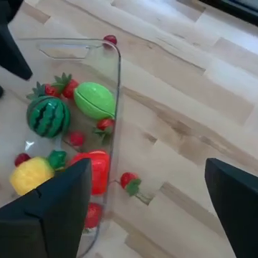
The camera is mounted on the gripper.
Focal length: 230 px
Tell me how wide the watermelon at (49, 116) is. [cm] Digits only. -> 5.9
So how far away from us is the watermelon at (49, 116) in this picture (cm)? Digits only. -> 32.5
